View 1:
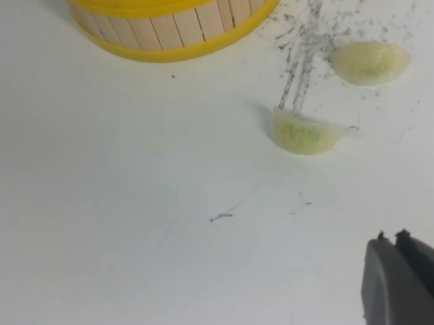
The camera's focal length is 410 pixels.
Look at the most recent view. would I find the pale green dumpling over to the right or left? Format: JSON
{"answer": "right"}
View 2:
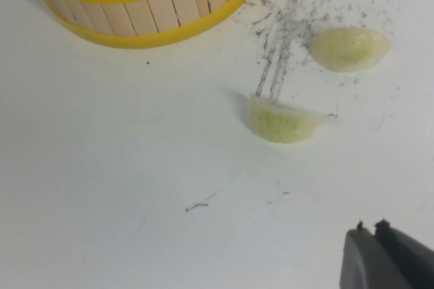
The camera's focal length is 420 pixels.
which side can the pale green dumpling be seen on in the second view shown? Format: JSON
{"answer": "right"}
